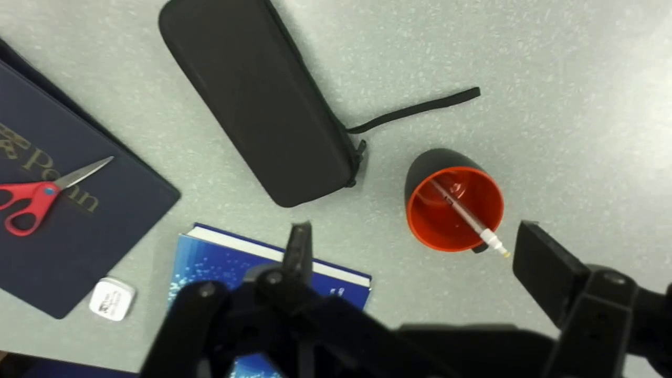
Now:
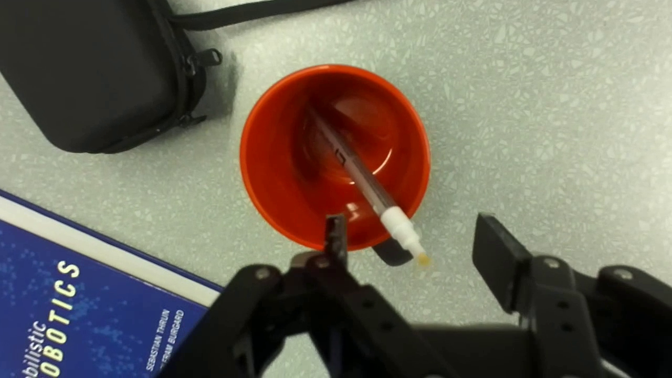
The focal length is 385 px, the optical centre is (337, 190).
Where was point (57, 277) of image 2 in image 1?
hidden
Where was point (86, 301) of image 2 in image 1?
hidden
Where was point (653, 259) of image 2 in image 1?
[613, 230]
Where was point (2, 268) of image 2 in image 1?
[227, 274]
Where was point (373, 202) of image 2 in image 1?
[475, 226]
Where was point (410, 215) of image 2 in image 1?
[494, 231]
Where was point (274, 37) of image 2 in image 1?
[393, 127]
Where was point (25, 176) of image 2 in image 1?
[227, 216]
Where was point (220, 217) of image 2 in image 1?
[356, 230]
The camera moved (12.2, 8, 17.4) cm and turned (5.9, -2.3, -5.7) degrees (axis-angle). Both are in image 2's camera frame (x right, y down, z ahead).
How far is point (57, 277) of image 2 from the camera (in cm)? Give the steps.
Same point in image 1: hidden, so can't triangulate
Depth ≈ 28.2 cm
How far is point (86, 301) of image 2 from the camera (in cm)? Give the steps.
Same point in image 1: hidden, so can't triangulate
Depth ≈ 28.5 cm
